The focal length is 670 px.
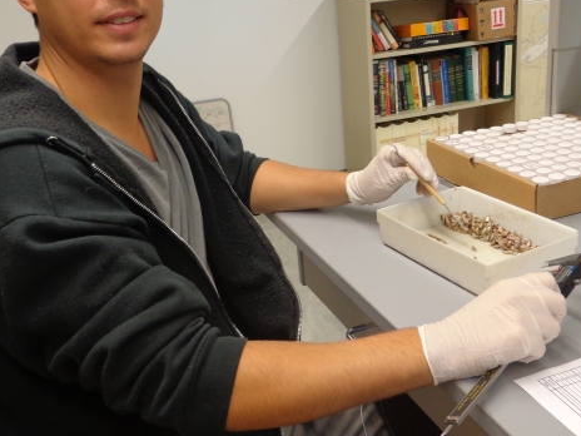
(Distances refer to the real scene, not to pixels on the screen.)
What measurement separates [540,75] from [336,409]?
11.0ft

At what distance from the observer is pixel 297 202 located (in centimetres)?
134

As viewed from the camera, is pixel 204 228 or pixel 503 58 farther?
pixel 503 58

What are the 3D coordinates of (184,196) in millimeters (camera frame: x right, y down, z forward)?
(-183, -39, 1157)

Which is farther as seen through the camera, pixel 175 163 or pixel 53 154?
pixel 175 163

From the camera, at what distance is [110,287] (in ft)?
2.47

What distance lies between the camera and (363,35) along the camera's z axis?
317cm

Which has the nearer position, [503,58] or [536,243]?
[536,243]

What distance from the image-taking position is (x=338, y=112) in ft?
11.7

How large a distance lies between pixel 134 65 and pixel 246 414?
58 centimetres

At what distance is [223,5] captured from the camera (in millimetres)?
3172

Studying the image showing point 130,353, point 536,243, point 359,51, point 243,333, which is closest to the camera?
point 130,353

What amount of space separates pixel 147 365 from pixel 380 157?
680mm

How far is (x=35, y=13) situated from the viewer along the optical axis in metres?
1.03

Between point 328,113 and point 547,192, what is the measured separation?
2464 mm

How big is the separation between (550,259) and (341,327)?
154 cm

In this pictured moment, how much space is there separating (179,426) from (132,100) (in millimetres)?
561

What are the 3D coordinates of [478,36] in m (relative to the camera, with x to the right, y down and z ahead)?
(0.96, -0.92, 3.36)

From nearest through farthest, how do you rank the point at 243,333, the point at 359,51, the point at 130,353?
the point at 130,353 < the point at 243,333 < the point at 359,51

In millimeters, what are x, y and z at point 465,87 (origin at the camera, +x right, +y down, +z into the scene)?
(933, -700, 3530)

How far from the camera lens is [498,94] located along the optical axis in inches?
141

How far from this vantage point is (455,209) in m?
1.22

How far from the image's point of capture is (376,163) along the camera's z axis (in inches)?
50.0
